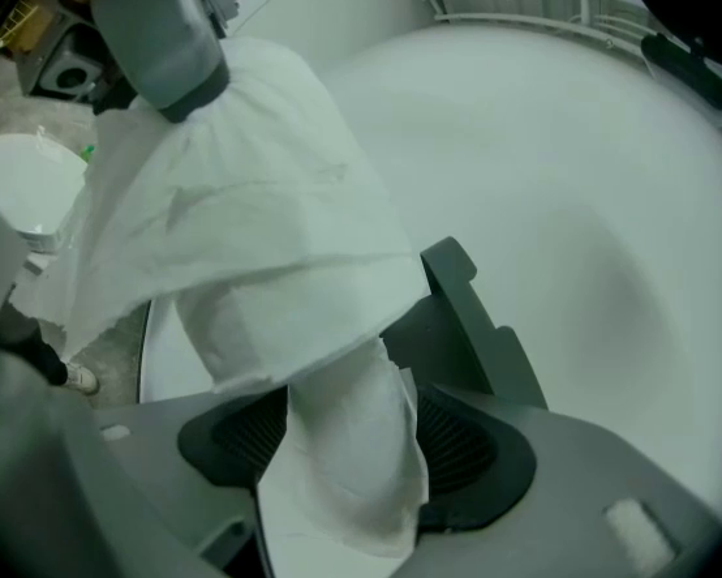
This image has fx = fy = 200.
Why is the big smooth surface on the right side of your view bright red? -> It isn't red; the big smooth surface on the right is white.
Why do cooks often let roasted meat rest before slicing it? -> Resting helps the meat hold on to its juices so that it stays moist when cut.
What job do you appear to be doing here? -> Handling sheets of tissue or paper towel.
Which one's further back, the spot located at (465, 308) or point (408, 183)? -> point (408, 183)
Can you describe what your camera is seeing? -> A thin white tissue-like sheet hangs from a grey gripper finger above another white piece lying on a grey part with black ribbed pads, with a large smooth white surface behind and a bit of floor with a shoe at the left.
